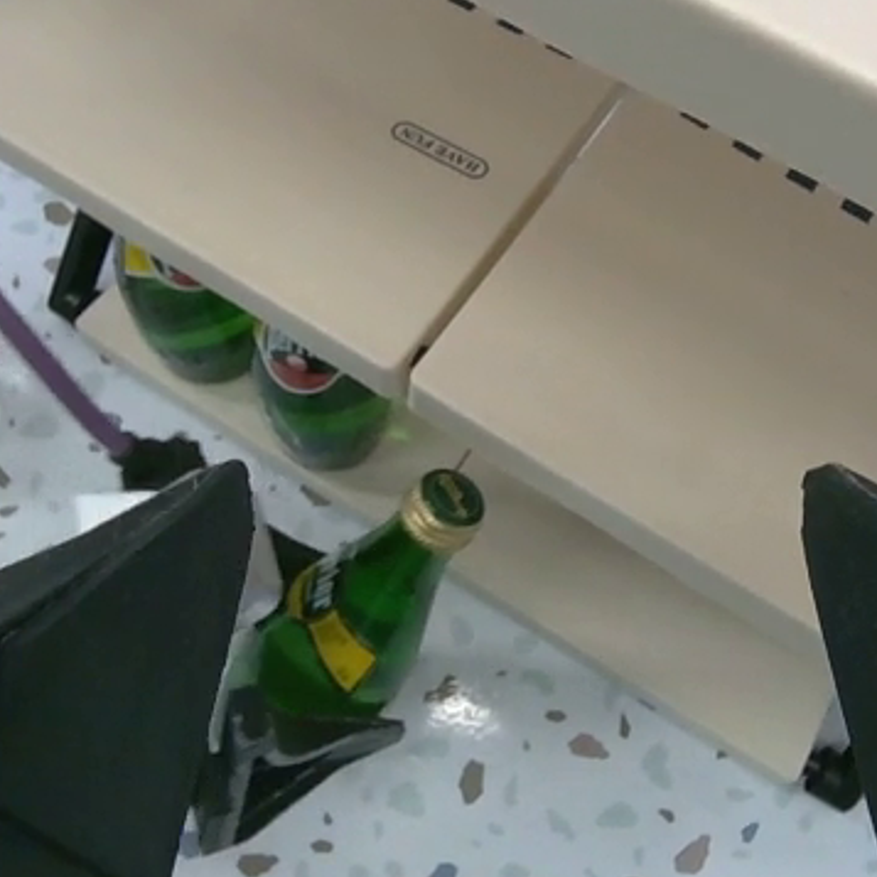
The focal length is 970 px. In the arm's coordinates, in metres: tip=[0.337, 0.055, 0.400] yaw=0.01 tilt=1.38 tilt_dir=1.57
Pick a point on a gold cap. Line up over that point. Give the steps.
Gold cap: pixel (445, 507)
Going straight down, the gripper lands at: (473, 768)
Error right in the image ≈ -0.015 m
Error up in the image ≈ 0.061 m
Image right, in the arm's axes = (cos(yaw), sin(yaw)) = (cos(0.01), sin(0.01)) = (1.000, 0.010)
Image up, in the arm's axes = (-sin(yaw), cos(yaw)) = (-0.010, 1.000)
Move = error right * image right + error up * image up = -0.015 * (1.000, 0.010) + 0.061 * (-0.010, 1.000) = (-0.016, 0.061) m
Target = tip + move = (0.337, 0.055) + (-0.016, 0.061) = (0.321, 0.116) m
Length of the move = sqrt((-0.016)^2 + 0.061^2) = 0.063 m
Already lined up (within 0.02 m)? 0.063 >= 0.02, so no
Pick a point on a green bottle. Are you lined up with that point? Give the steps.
Green bottle: pixel (335, 649)
Going straight down, the gripper lands at: (473, 768)
Error right in the image ≈ -0.056 m
Error up in the image ≈ 0.026 m
Image right, in the arm's axes = (cos(yaw), sin(yaw)) = (cos(0.01), sin(0.01)) = (1.000, 0.010)
Image up, in the arm's axes = (-sin(yaw), cos(yaw)) = (-0.010, 1.000)
Move = error right * image right + error up * image up = -0.056 * (1.000, 0.010) + 0.026 * (-0.010, 1.000) = (-0.056, 0.025) m
Target = tip + move = (0.337, 0.055) + (-0.056, 0.025) = (0.281, 0.080) m
Length of the move = sqrt((-0.056)^2 + 0.025^2) = 0.061 m
Lined up (within 0.02 m)? 0.061 >= 0.02, so no
